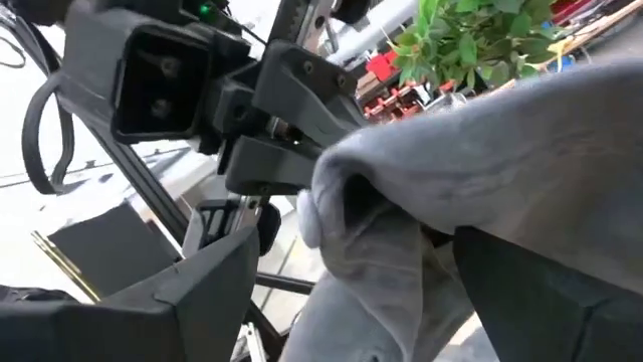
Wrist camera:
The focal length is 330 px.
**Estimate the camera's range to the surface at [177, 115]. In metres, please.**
0.154

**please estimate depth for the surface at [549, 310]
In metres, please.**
0.066

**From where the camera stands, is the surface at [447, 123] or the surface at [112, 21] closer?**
surface at [447, 123]

